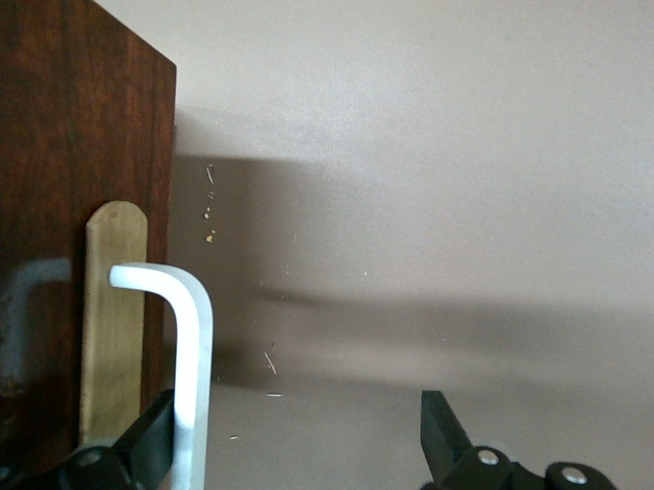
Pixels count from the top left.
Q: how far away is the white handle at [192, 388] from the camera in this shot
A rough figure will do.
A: ~13 cm
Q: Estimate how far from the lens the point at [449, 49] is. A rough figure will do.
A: ~25 cm
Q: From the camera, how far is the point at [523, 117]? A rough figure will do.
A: ~25 cm
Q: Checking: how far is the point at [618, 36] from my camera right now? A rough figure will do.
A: ~24 cm
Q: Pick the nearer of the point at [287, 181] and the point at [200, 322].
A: the point at [200, 322]
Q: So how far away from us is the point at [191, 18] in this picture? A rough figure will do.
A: ~28 cm
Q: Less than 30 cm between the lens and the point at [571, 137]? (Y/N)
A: Y
